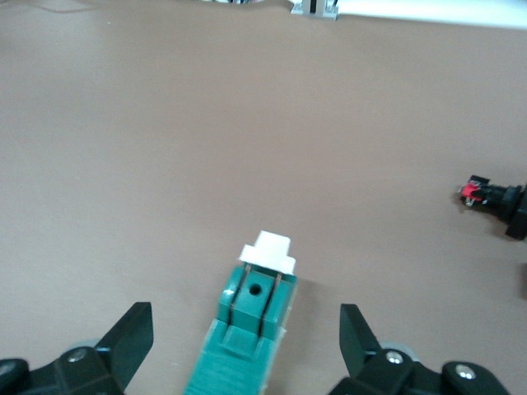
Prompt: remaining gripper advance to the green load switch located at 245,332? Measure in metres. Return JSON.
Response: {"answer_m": 0.043}

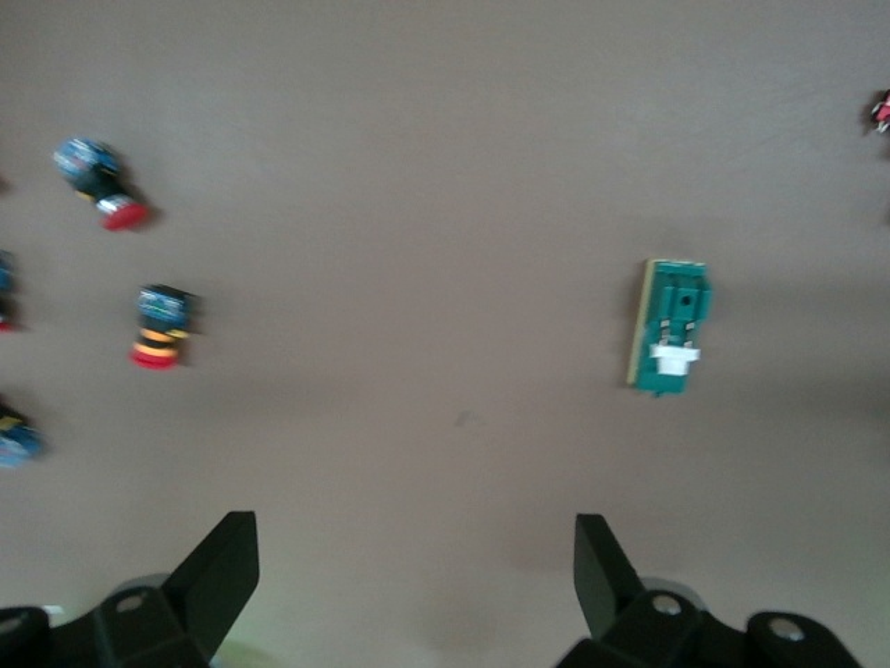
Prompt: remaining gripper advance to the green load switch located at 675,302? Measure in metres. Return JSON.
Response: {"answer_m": 0.304}

